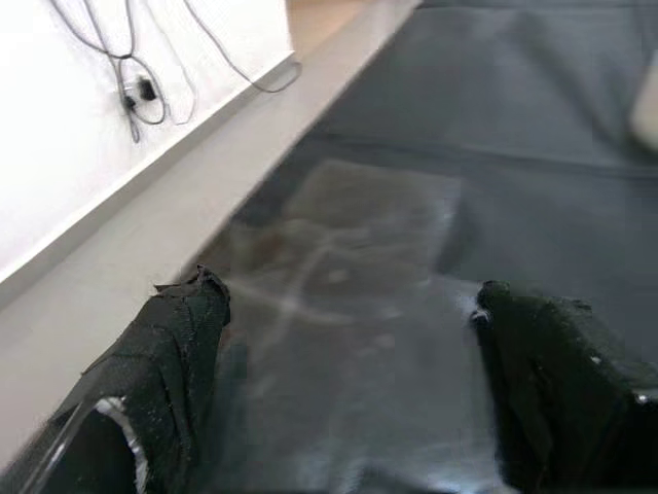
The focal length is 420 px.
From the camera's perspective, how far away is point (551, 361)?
74 mm

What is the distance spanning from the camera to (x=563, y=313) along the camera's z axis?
74mm

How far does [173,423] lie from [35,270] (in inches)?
45.02

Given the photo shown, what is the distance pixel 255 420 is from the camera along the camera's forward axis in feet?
0.316

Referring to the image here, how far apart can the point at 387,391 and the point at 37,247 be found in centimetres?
114.1

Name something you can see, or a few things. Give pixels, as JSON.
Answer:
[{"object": "black cloth", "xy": [535, 124]}]

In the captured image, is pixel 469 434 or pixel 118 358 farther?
pixel 469 434

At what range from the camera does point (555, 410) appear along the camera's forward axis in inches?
2.84

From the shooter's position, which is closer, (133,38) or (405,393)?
(405,393)

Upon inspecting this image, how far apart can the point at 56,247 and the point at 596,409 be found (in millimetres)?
1194

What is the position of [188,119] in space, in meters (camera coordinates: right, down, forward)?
(-0.456, -0.394, 1.277)

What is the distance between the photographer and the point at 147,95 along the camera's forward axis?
113.5 centimetres

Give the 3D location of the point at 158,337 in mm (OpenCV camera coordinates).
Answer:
(-30, 15, 69)

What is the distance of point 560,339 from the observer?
7.1 centimetres

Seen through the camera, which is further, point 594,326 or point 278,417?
point 278,417

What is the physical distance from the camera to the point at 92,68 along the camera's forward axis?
0.982 m

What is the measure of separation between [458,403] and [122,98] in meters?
1.206

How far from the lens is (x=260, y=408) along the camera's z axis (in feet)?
0.324
